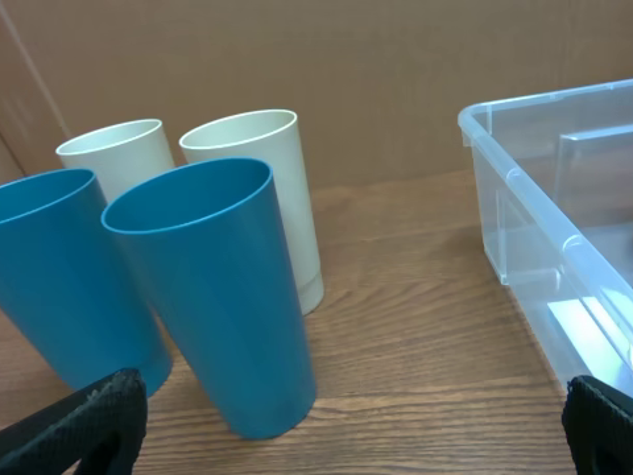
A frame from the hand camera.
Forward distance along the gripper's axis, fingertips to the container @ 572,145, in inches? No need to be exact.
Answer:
12 inches or so.
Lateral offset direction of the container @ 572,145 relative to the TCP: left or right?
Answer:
The container @ 572,145? right.
